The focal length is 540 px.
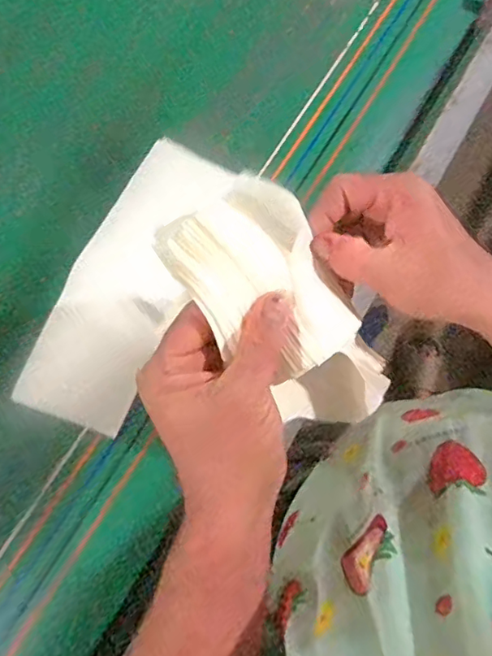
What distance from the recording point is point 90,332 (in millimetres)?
609

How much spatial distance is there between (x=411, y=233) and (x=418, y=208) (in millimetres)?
16

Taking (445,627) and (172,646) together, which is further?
(172,646)

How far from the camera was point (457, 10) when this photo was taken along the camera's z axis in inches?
25.75

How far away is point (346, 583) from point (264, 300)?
6.63 inches

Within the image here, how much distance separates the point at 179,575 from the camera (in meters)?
0.364

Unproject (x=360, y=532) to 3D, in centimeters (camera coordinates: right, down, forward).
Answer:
(7.5, 12.3, 37.3)

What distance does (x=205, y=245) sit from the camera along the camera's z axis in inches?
12.37

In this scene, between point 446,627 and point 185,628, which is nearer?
point 446,627

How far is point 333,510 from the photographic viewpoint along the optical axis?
1.373 ft

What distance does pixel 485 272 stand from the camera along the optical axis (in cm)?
32.4

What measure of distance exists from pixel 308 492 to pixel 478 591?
0.579 feet

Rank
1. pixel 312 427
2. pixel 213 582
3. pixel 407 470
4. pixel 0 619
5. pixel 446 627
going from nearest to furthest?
pixel 446 627 → pixel 213 582 → pixel 407 470 → pixel 312 427 → pixel 0 619

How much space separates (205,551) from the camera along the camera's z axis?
350mm

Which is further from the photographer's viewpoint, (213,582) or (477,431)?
(477,431)

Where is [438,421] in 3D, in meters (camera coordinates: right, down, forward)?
(0.148, 0.066, 0.427)

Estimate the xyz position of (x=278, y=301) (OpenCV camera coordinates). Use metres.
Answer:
(0.021, -0.019, 0.328)

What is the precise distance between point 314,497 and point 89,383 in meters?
0.278

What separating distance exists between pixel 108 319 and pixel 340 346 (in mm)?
334

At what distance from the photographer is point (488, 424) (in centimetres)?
41.4

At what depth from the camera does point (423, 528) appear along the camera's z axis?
0.348 m

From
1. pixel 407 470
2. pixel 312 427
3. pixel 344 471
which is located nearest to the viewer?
pixel 407 470

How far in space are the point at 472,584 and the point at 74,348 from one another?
1.434 ft
